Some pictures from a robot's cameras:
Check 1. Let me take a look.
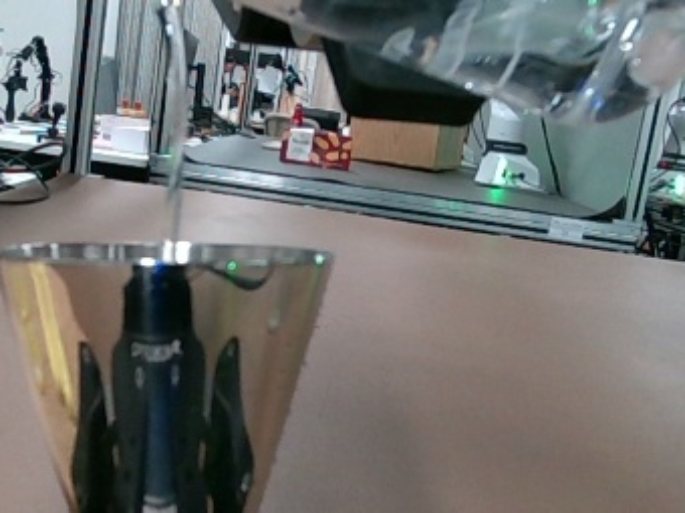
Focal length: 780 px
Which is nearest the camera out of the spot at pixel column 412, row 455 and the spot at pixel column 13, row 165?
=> spot at pixel column 412, row 455
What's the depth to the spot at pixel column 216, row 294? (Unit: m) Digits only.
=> 0.098
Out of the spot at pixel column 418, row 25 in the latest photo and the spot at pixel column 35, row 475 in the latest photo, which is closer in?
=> spot at pixel column 418, row 25 in the latest photo
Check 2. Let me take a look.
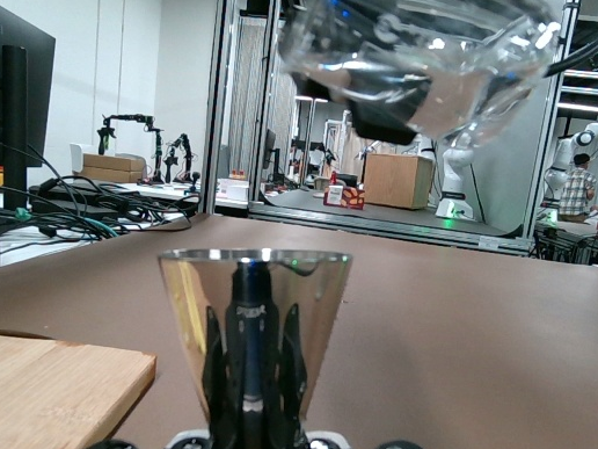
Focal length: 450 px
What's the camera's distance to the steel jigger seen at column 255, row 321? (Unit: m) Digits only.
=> 0.096
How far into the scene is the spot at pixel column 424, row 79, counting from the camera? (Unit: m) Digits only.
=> 0.305
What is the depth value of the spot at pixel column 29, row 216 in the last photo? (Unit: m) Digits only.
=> 0.794
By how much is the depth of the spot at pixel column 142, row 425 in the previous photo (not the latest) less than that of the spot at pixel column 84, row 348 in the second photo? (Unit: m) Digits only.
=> 0.228
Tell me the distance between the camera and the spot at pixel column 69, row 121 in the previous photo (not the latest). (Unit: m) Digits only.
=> 1.261
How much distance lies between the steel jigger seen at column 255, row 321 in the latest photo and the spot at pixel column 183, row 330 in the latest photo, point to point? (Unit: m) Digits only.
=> 0.020
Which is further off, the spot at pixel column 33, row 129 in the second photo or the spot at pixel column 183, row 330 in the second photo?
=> spot at pixel column 33, row 129 in the second photo
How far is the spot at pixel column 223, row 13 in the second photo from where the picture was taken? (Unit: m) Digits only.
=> 1.260
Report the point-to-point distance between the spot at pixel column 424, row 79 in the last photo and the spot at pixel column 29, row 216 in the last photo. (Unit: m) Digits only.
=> 0.753
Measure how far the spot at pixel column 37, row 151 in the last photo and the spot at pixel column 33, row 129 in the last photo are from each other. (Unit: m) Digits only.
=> 0.048
